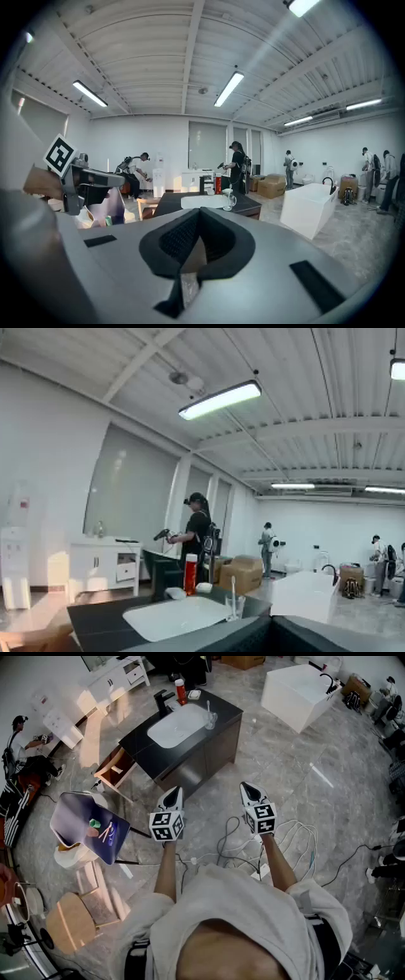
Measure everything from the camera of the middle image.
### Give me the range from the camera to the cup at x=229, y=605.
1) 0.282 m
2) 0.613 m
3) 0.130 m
2

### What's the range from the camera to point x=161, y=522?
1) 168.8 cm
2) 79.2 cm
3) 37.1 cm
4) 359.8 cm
4

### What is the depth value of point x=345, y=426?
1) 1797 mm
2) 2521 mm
1

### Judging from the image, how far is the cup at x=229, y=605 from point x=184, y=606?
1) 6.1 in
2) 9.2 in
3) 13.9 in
2

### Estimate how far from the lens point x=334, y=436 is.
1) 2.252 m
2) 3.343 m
1

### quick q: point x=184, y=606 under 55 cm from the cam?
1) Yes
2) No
2

